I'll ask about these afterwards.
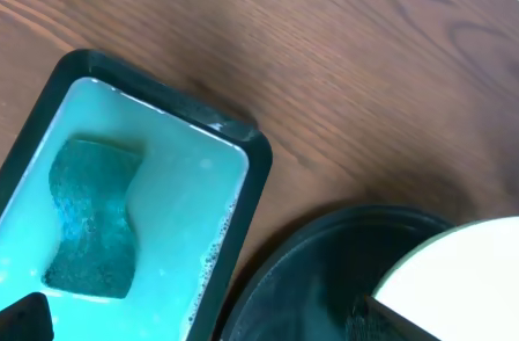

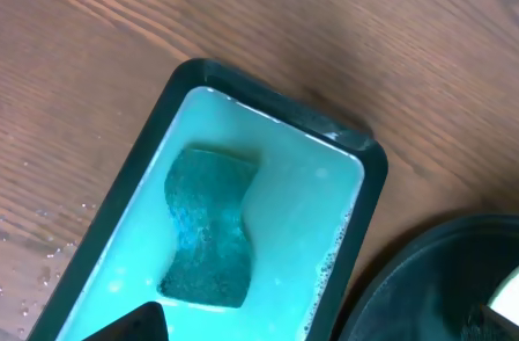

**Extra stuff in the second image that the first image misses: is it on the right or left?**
left

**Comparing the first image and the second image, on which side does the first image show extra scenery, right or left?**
right

